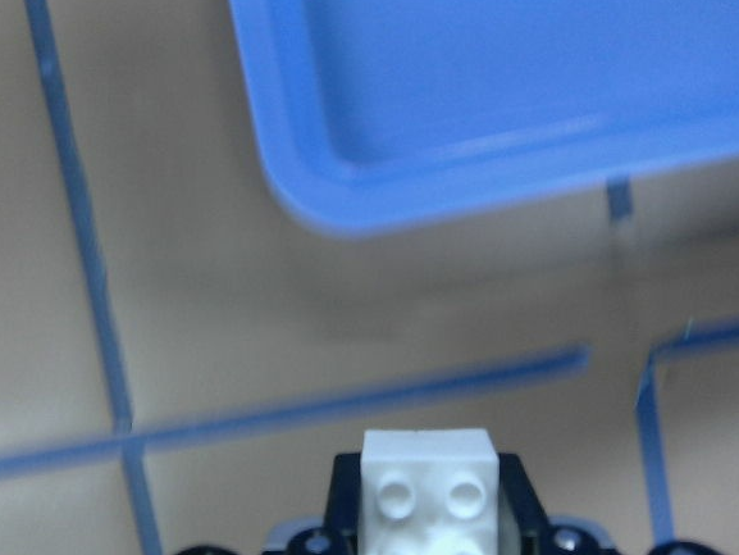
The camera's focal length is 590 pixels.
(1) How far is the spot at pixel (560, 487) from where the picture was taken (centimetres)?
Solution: 26.6
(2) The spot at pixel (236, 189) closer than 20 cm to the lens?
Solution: no
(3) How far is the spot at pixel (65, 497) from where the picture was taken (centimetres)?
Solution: 27.8
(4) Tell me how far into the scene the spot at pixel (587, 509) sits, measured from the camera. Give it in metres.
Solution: 0.266
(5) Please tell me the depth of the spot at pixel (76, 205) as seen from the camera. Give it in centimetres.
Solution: 26.3
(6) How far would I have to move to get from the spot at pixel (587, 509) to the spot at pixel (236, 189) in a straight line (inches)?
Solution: 8.3
